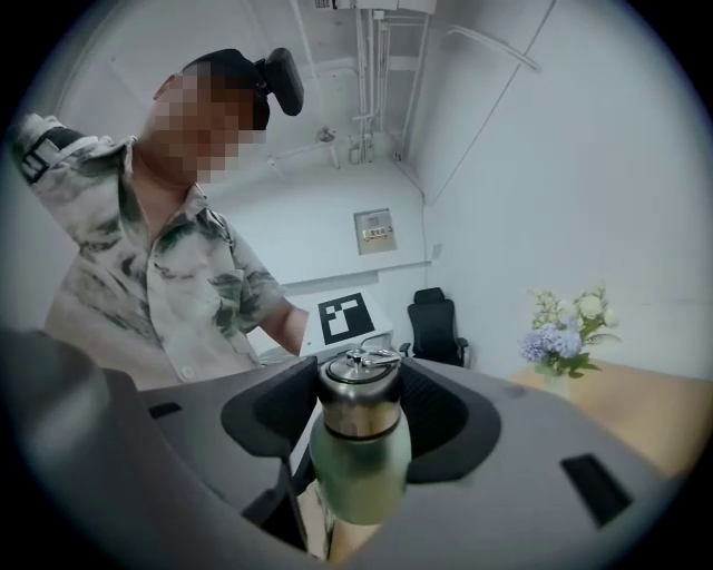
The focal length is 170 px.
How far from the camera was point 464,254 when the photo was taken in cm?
142.6

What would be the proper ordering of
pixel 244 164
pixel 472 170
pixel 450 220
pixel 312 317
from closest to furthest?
pixel 312 317 → pixel 472 170 → pixel 450 220 → pixel 244 164

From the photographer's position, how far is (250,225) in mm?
2199

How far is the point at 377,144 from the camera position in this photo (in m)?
1.913

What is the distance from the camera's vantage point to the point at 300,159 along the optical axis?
2.007m

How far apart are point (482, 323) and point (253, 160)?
3.290 meters

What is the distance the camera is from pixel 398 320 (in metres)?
2.031

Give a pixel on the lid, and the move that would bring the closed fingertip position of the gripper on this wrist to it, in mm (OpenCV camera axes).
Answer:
[359, 390], offset (7, 3, -29)

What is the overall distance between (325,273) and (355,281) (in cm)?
39.4

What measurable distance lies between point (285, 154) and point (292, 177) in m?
0.438

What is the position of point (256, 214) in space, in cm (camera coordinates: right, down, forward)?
(-154.0, -99.3, 220.2)

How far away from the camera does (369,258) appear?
2.079m

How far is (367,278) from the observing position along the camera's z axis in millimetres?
2123

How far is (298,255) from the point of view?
2136 millimetres

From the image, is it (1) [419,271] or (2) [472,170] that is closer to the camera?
(2) [472,170]

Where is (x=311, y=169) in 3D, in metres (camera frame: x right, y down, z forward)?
(-0.726, -1.663, 2.214)

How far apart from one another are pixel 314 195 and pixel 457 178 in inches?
70.27

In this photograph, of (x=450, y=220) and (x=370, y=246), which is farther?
(x=370, y=246)
